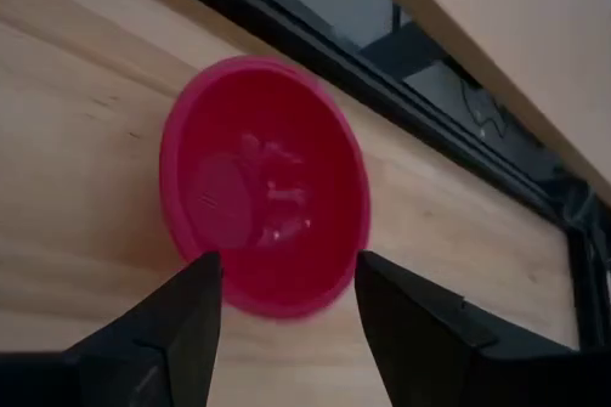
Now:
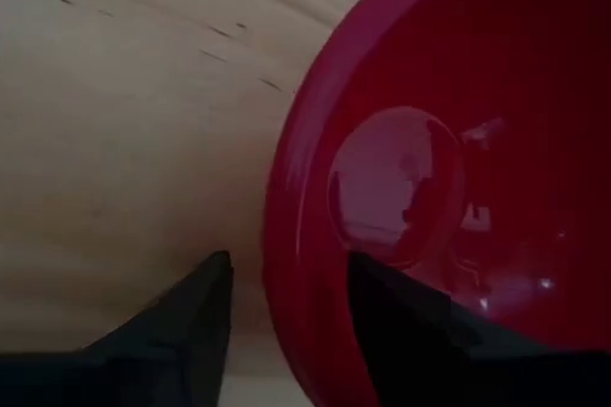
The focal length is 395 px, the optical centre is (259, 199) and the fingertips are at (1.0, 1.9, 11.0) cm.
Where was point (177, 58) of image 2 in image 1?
[69, 119]
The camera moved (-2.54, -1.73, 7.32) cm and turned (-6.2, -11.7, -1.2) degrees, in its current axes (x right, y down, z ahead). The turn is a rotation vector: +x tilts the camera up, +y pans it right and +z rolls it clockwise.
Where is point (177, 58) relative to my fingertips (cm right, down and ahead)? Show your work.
Match in image 1: (69, 119)
Lens distortion: small, but the shift is too small to rely on once the turn is undone
Depth ≈ 11.6 cm
Right of the camera = (x - centre x) × depth / focal length = (177 - 259) × 11.6 / 395 = -2.4 cm
Down from the camera = (y - centre y) × depth / focal length = (58 - 199) × 11.6 / 395 = -4.1 cm
Offset = (right, down, depth) - fingertips = (-2.4, -4.1, 11.6) - (1.0, 1.9, 11.0) = (-3.4, -6.0, 0.6) cm
Would closing now pinch that exact spot? no
